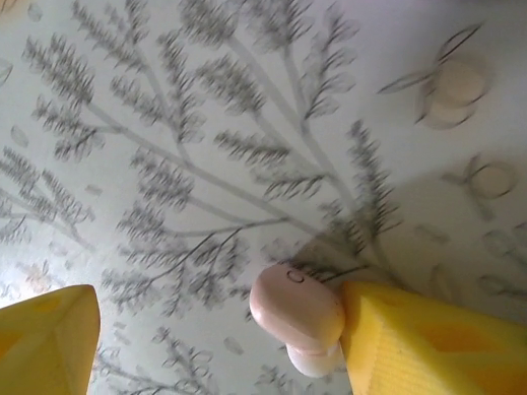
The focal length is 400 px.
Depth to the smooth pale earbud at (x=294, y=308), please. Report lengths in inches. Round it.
About 3 in
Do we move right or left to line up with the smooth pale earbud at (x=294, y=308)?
Right
